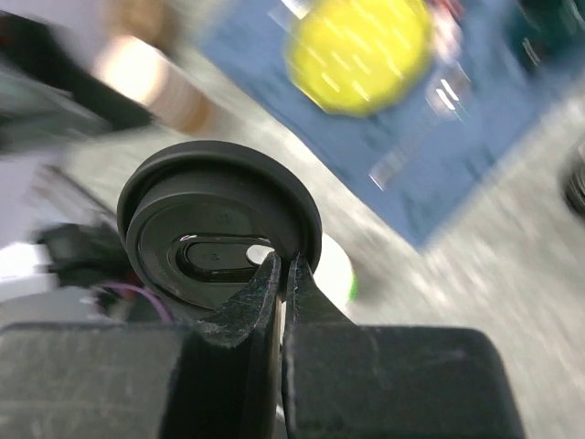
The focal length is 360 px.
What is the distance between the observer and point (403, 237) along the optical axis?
45.4 centimetres

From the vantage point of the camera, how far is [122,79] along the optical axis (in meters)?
0.450

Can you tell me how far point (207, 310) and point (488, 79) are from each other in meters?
0.435

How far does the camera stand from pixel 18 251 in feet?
1.536

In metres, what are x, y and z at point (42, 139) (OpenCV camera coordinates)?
(-0.152, -0.046, 0.210)

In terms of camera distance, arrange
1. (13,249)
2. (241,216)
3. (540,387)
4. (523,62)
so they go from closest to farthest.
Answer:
1. (241,216)
2. (540,387)
3. (523,62)
4. (13,249)

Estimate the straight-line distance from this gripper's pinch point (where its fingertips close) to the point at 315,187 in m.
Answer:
0.364

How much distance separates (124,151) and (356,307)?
19.42 inches

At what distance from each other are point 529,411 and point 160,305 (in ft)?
1.687

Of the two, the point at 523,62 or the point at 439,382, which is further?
the point at 523,62

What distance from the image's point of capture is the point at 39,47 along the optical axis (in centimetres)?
28.2

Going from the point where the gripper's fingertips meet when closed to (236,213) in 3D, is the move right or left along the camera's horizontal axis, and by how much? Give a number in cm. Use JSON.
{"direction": "left", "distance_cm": 1.8}

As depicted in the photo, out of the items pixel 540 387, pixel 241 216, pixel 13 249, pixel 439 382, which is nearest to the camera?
pixel 439 382

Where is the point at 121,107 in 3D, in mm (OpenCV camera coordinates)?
(-150, -92, 300)

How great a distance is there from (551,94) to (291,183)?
0.418 metres

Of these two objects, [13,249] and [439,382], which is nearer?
[439,382]

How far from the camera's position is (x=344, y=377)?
3.1cm

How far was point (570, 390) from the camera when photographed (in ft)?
1.239

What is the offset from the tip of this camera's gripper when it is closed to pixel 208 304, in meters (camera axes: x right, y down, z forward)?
(-0.035, 0.020, 0.012)

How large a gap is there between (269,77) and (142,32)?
230 mm

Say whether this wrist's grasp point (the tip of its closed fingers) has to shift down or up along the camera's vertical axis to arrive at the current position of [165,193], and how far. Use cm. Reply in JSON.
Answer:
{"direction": "up", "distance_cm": 2.7}

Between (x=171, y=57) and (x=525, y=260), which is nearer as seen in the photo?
(x=525, y=260)

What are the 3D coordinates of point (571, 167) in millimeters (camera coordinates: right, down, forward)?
(303, -55, 395)

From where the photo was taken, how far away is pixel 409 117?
46.4cm

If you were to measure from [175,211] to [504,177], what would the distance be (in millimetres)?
408

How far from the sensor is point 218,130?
1.896ft

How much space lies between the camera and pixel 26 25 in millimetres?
278
